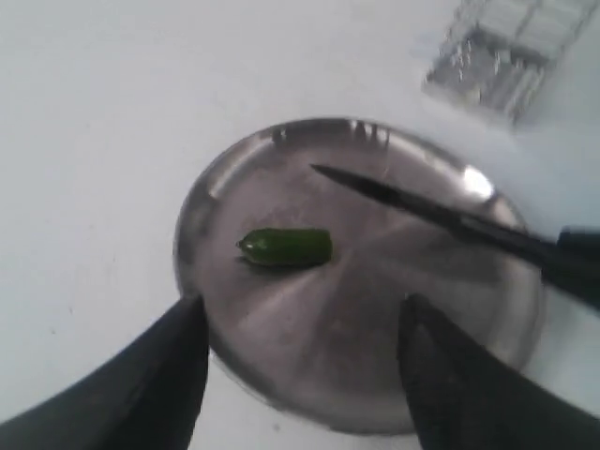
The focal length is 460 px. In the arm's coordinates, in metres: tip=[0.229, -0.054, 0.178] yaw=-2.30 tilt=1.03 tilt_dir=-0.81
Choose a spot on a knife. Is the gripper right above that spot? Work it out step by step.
Knife: pixel (422, 211)
Spot straight below the gripper: below the picture
Error right in the picture ≈ 0.117 m
Error up in the picture ≈ 0.168 m
Picture right, in the arm's axes = (cos(yaw), sin(yaw)) = (cos(-2.30), sin(-2.30)) = (-0.666, -0.746)
Picture up, in the arm's axes = (-sin(yaw), cos(yaw)) = (0.746, -0.666)
Move = error right × picture right + error up × picture up = 0.117 × (-0.666, -0.746) + 0.168 × (0.746, -0.666) = (0.047, -0.199) m
New position = tip + move = (0.229, -0.054) + (0.047, -0.199) = (0.276, -0.253) m
Distance to move = √(0.047² + (-0.199)²) = 0.204 m
Lined up (within 0.02 m)? 0.204 ≥ 0.02, so no
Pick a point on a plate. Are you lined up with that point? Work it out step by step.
Plate: pixel (282, 367)
Spot straight below the gripper: below the picture
Error right in the picture ≈ 0.013 m
Error up in the picture ≈ 0.047 m
Picture right, in the arm's axes = (cos(yaw), sin(yaw)) = (cos(-2.30), sin(-2.30)) = (-0.666, -0.746)
Picture up, in the arm's axes = (-sin(yaw), cos(yaw)) = (0.746, -0.666)
Move = error right × picture right + error up × picture up = 0.013 × (-0.666, -0.746) + 0.047 × (0.746, -0.666) = (0.026, -0.041) m
New position = tip + move = (0.229, -0.054) + (0.026, -0.041) = (0.255, -0.095) m
Distance to move = √(0.026² + (-0.041)²) = 0.049 m
Lined up (within 0.02 m)? 0.049 ≥ 0.02, so no
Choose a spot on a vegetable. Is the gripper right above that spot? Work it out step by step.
Vegetable: pixel (286, 247)
Spot straight below the gripper: below the picture
Error right in the picture ≈ 0.011 m
Error up in the picture ≈ 0.117 m
Picture right, in the arm's axes = (cos(yaw), sin(yaw)) = (cos(-2.30), sin(-2.30)) = (-0.666, -0.746)
Picture up, in the arm's axes = (-sin(yaw), cos(yaw)) = (0.746, -0.666)
Move = error right × picture right + error up × picture up = 0.011 × (-0.666, -0.746) + 0.117 × (0.746, -0.666) = (0.080, -0.086) m
New position = tip + move = (0.229, -0.054) + (0.080, -0.086) = (0.309, -0.140) m
Distance to move = √(0.080² + (-0.086)²) = 0.117 m
Lined up (within 0.02 m)? 0.117 ≥ 0.02, so no
